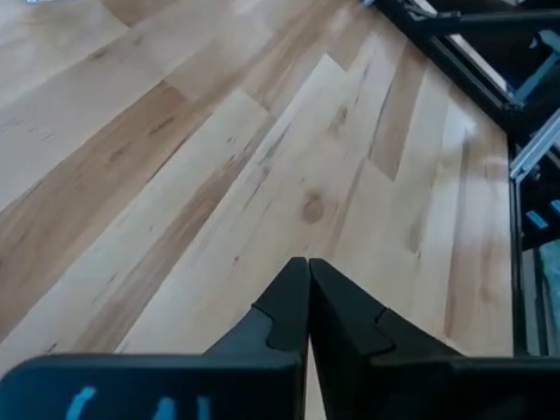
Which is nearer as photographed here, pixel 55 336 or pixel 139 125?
pixel 55 336

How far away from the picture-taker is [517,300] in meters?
0.405

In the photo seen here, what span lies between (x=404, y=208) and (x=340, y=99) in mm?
121

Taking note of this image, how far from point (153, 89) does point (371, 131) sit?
0.212 metres

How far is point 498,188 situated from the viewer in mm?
491

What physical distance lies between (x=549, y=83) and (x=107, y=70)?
604 millimetres

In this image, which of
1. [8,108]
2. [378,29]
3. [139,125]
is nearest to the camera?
[8,108]

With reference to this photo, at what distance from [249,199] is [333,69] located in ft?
0.658

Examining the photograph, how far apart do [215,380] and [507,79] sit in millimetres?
739

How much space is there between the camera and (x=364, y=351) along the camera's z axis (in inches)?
2.38

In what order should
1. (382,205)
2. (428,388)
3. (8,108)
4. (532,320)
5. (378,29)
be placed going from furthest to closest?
(378,29) > (532,320) > (382,205) > (8,108) > (428,388)

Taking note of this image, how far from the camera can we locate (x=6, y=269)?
0.169 m

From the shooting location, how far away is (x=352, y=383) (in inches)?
2.61

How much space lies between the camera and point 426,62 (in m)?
0.554

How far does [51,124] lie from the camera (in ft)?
0.684

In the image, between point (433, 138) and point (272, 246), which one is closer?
point (272, 246)

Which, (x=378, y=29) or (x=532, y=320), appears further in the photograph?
(x=378, y=29)

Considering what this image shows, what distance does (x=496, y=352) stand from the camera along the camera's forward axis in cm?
33.1

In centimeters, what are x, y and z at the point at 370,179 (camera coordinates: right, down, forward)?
(7.9, -2.7, 33.9)

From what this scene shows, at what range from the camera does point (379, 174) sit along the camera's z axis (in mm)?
351

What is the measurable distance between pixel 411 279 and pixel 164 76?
24.2 cm

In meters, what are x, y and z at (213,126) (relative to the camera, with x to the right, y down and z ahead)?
(-0.046, -0.058, 0.269)

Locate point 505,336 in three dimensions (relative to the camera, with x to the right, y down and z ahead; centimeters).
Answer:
(20.9, 11.7, 35.4)
